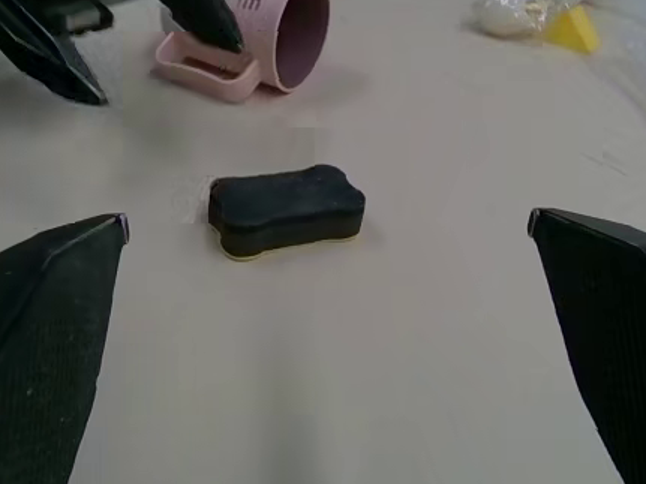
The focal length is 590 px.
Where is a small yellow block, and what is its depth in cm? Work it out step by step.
Location: (573, 30)
Edge pixels: (559, 14), (579, 53)
Size in the image = √((579 − 559)² + (53 − 14)²) = 44 px
True size ≈ 4.1 cm
Distance from the camera = focal length × true size / size in the image = 590 × 4.1 / 44 = 55.0 cm
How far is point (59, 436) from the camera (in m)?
0.072
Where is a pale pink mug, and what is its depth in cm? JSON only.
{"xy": [279, 3], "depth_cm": 34.6}
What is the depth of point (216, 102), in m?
0.384
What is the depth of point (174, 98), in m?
0.384
